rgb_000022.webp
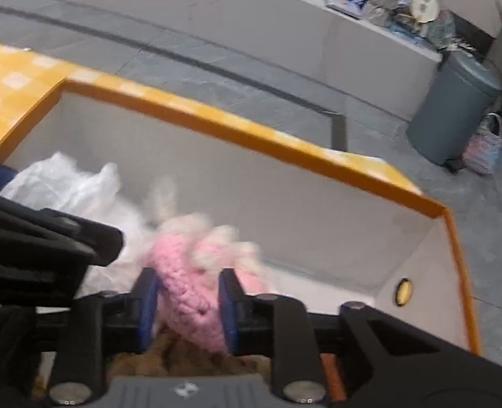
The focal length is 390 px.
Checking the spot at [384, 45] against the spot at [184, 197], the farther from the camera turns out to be the spot at [384, 45].
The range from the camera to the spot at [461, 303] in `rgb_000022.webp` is 23 cm.
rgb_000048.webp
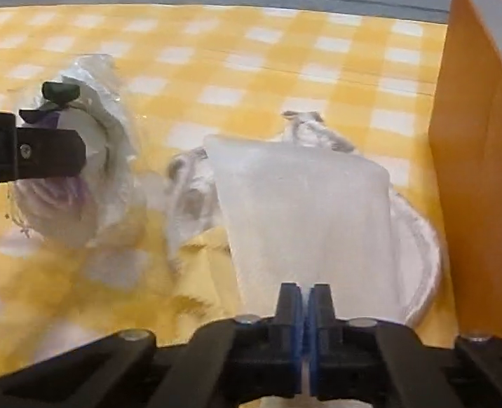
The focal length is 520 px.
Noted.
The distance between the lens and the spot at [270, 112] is 37 cm.
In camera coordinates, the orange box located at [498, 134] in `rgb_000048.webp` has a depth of 20 cm.
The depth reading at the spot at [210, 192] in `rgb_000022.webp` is 29 cm.
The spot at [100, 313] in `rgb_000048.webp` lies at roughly 25 cm from the camera.
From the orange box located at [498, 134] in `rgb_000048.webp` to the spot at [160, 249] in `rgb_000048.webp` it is 18 cm.
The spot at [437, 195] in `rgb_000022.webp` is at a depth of 131 cm.
